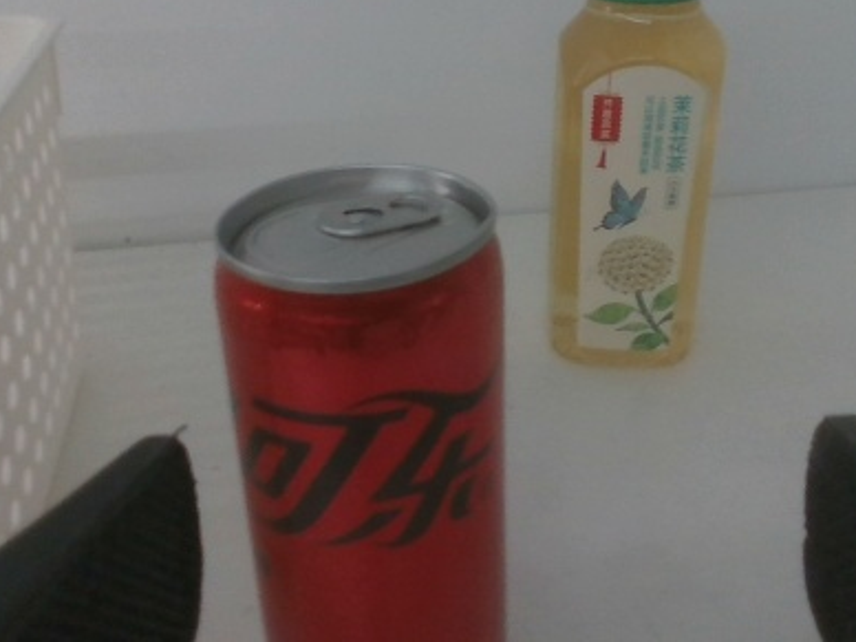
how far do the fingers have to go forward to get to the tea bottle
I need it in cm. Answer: around 23.9 centimetres
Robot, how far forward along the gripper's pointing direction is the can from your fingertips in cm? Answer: around 5.3 centimetres
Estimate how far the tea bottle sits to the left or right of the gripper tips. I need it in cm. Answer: right: 5.8 centimetres
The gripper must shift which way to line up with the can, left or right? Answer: left
